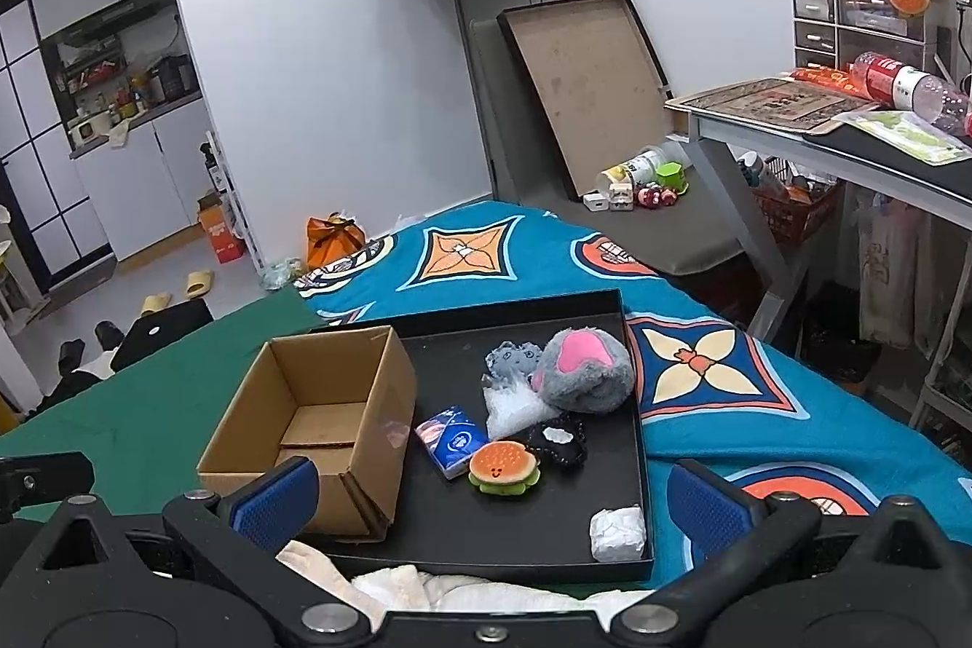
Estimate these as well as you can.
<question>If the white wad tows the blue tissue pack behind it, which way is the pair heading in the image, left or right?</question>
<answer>right</answer>
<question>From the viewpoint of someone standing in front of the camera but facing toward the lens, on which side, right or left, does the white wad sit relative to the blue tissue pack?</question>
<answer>left</answer>
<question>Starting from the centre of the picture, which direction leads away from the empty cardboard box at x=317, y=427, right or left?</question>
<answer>right</answer>
